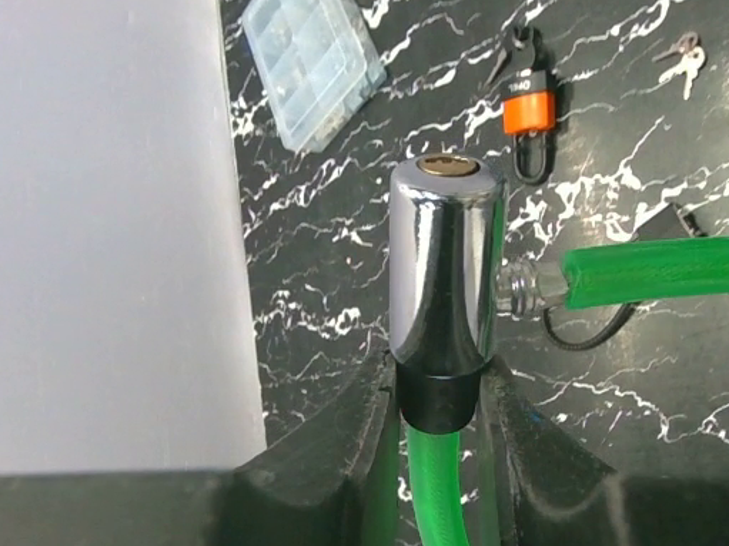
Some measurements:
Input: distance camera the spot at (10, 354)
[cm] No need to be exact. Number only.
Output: 65
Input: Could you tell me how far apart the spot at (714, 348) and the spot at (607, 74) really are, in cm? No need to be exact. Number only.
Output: 21
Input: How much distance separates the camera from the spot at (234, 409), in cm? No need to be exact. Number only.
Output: 78
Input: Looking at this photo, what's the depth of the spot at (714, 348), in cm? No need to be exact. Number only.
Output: 38
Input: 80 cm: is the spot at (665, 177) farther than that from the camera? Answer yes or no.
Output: no
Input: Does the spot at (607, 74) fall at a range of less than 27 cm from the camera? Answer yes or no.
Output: no
